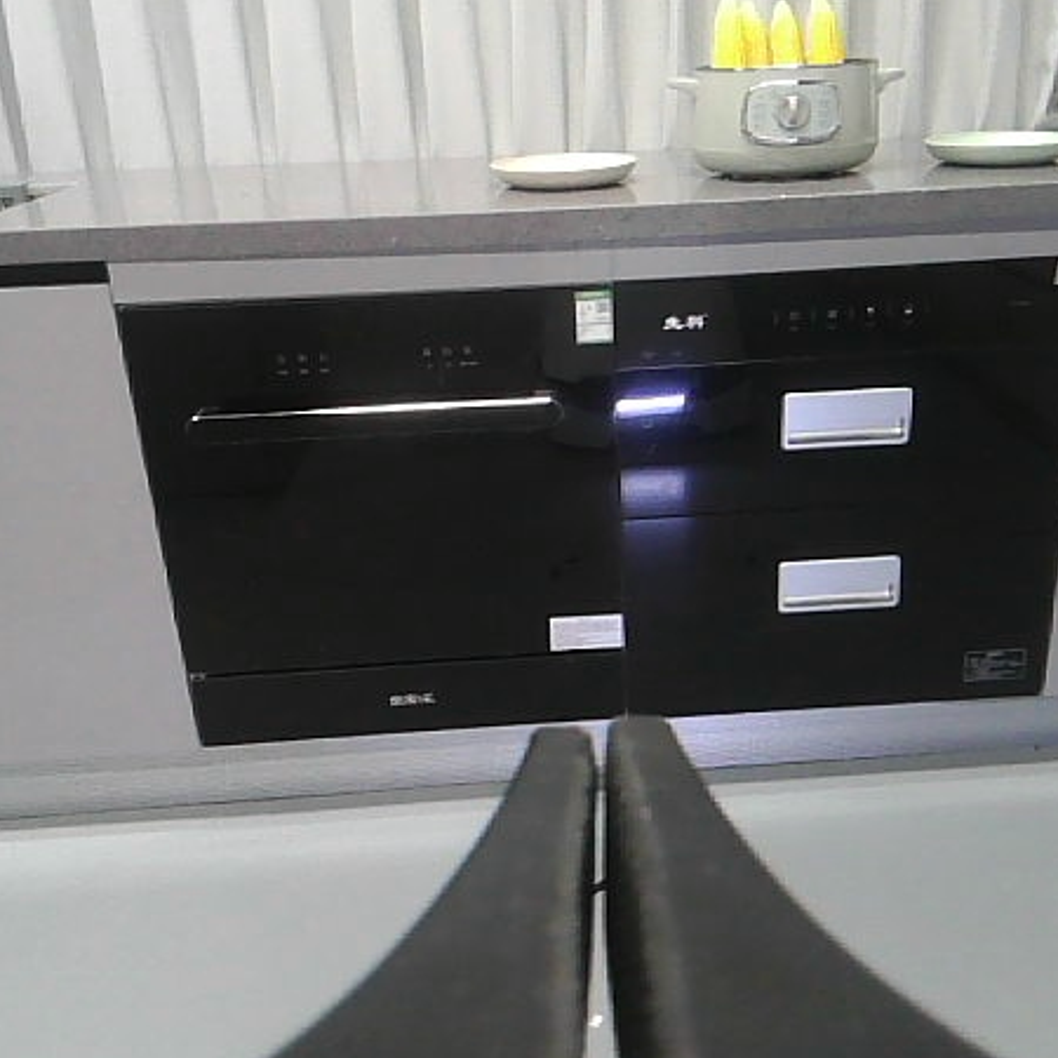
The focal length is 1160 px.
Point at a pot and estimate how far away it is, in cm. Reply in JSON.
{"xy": [765, 121], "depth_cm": 142.1}
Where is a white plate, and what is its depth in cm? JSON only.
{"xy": [539, 170], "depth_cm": 145.2}
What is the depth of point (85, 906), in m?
1.467
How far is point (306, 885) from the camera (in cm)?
148.8
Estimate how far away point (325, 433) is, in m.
1.419
